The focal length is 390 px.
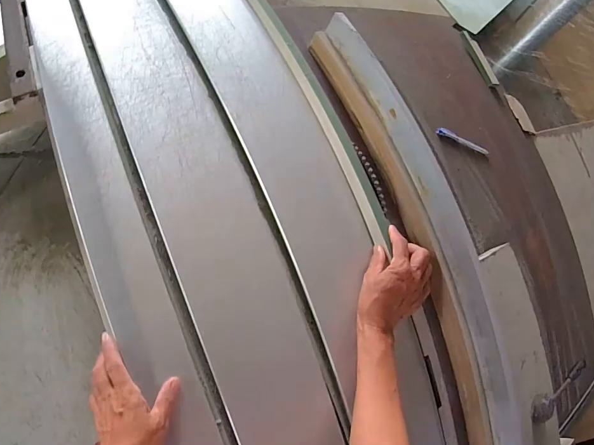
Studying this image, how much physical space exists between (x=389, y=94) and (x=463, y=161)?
230 mm

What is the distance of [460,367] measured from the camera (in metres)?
0.519

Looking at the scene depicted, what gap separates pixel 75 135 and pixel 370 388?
18.67 inches

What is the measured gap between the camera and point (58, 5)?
492 mm

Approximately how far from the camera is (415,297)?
1.567 ft

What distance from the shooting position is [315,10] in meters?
0.657

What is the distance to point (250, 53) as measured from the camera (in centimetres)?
57.6

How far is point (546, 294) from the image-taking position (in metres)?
0.699

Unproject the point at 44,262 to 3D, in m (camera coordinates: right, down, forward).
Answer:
(-0.792, 0.113, 1.054)

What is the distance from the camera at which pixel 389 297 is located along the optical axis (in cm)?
46.5

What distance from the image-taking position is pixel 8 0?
0.461m

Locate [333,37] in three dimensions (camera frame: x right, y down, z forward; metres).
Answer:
(0.075, -0.296, 0.585)

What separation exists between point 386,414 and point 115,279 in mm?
340

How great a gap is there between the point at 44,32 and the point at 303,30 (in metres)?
0.422

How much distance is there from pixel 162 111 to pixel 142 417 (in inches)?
15.10

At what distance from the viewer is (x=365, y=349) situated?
1.461 feet

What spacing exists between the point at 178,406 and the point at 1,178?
116.1 cm

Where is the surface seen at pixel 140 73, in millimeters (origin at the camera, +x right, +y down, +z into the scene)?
(-207, -218, 497)
